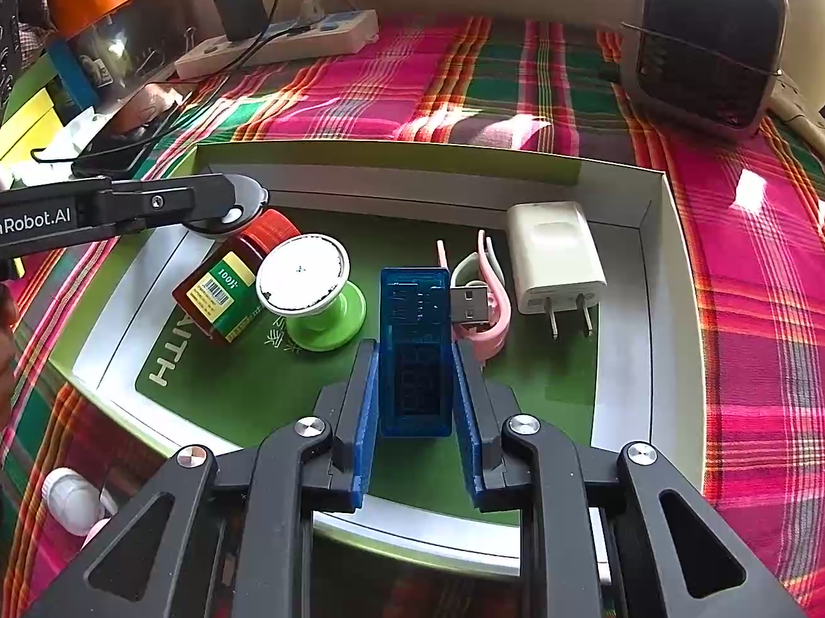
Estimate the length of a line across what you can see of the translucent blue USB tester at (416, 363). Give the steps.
Real size ≈ 5.5 cm
Endpoints: (416, 266), (416, 438)
Apparent size = 438 − 266 = 172 px
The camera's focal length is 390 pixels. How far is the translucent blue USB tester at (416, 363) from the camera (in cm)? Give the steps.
Depth = focal length × real size ÷ apparent size = 390 × 5.5 ÷ 172 = 12.5 cm
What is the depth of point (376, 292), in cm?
15.9
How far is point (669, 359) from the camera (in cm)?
10.9
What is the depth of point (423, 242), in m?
0.172
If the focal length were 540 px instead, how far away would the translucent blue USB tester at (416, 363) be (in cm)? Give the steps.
Depth = focal length × real size ÷ apparent size = 540 × 5.5 ÷ 172 = 17.3 cm
